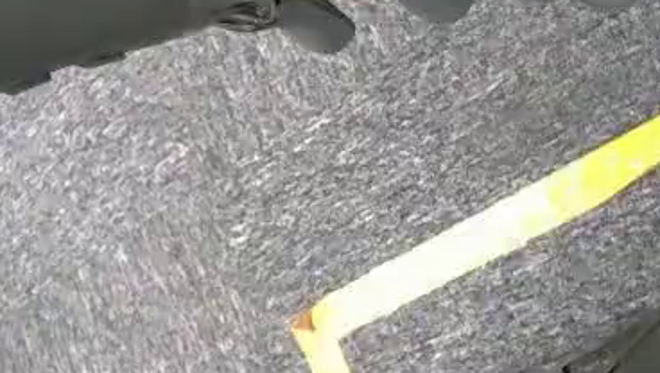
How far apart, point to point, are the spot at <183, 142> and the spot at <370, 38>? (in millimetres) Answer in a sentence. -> The spot at <183, 142> and the spot at <370, 38> are 262 millimeters apart.
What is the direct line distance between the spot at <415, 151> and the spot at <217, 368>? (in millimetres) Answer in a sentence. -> The distance from the spot at <415, 151> to the spot at <217, 368> is 333 millimeters.
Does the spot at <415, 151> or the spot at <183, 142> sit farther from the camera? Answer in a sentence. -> Given the spot at <415, 151> and the spot at <183, 142>, the farther one from the lens is the spot at <183, 142>.
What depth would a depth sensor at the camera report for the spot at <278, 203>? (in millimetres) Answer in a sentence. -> The estimated depth of the spot at <278, 203> from the camera is 823 millimeters.
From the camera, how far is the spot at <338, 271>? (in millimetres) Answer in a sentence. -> The spot at <338, 271> is at a depth of 780 millimeters.
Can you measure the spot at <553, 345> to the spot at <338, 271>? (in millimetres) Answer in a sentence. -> The spot at <338, 271> lies at a distance from the spot at <553, 345> of about 230 millimeters.
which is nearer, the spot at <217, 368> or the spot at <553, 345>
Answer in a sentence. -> In the depth comparison of the spot at <217, 368> and the spot at <553, 345>, the closer one is the spot at <553, 345>.
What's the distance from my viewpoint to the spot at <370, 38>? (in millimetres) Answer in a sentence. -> As far as I can tell, the spot at <370, 38> is 766 millimeters from the camera.
